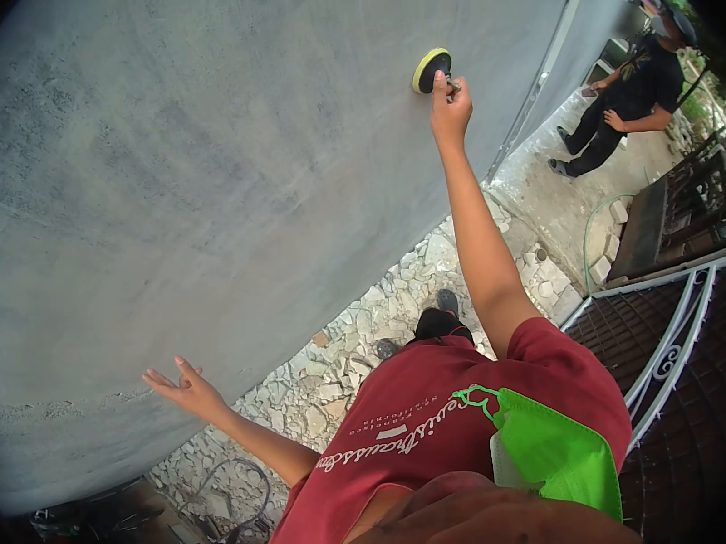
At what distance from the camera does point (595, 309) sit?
120.6 cm

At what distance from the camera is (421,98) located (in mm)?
419

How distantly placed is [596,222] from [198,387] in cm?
233.5

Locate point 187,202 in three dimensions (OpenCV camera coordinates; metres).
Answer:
(-0.201, -0.080, 0.268)

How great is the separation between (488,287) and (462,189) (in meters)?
0.160

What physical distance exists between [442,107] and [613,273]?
1833mm

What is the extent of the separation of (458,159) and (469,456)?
1.334ft

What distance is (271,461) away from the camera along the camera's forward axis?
0.384 m

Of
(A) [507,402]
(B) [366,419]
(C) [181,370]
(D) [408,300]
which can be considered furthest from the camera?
(D) [408,300]

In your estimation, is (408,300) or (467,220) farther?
(408,300)

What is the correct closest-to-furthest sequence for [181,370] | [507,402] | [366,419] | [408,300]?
[507,402] < [366,419] < [181,370] < [408,300]

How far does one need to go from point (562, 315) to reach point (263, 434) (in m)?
1.820

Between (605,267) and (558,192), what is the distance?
617 mm

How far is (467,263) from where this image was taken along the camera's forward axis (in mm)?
433

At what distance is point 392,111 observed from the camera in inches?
16.19

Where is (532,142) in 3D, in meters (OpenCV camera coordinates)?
(1.284, -0.970, 1.650)

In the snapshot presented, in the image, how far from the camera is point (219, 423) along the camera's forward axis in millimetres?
373

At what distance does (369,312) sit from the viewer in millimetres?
1567

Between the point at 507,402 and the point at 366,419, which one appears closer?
the point at 507,402

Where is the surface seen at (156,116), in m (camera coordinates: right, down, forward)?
(-0.174, -0.133, 0.160)

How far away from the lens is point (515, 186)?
1531 mm

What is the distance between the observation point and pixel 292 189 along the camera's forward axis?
404 millimetres

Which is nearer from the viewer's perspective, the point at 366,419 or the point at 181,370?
the point at 366,419
